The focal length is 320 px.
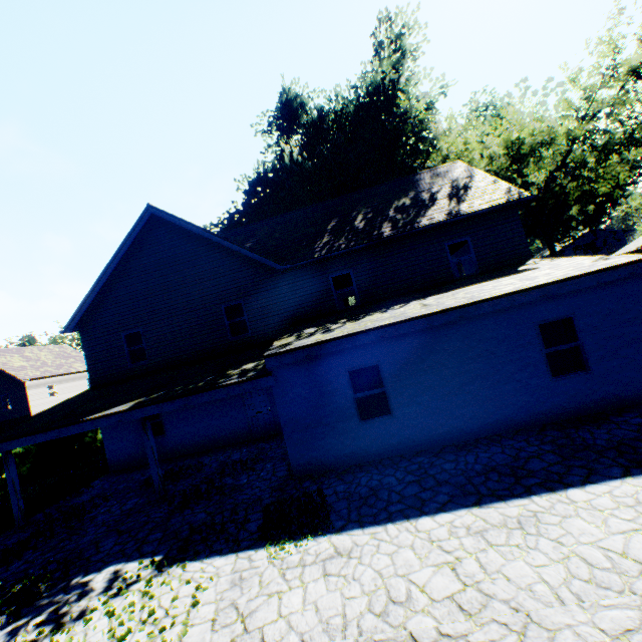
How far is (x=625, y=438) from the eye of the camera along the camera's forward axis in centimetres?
653

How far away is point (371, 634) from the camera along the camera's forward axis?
378 cm

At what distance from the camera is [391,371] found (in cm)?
862

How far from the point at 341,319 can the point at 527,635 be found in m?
8.70

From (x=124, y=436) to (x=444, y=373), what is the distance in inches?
568

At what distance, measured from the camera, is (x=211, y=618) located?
15.3 ft

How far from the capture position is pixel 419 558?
4766mm

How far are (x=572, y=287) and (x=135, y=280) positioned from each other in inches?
649

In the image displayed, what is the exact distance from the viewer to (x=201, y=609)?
4879mm

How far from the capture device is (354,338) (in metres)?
8.70

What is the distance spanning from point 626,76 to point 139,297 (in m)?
27.1

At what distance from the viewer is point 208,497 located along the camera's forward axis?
29.7 ft

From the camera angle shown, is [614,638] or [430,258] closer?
[614,638]

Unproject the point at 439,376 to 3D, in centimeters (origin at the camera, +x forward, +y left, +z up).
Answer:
(847, -314, -147)

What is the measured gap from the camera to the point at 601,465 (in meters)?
5.84

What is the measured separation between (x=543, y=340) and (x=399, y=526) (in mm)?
6146

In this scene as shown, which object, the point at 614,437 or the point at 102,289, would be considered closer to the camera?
the point at 614,437

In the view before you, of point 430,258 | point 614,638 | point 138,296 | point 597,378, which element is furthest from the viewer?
point 138,296

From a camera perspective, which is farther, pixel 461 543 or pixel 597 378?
pixel 597 378

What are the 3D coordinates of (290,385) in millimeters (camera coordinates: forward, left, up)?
(8922, 850, -1798)

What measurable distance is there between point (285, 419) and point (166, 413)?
8.46m

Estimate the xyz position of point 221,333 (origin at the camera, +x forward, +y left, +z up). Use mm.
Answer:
(14414, 4482, -563)

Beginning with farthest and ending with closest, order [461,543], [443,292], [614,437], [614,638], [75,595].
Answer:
[443,292] → [614,437] → [75,595] → [461,543] → [614,638]
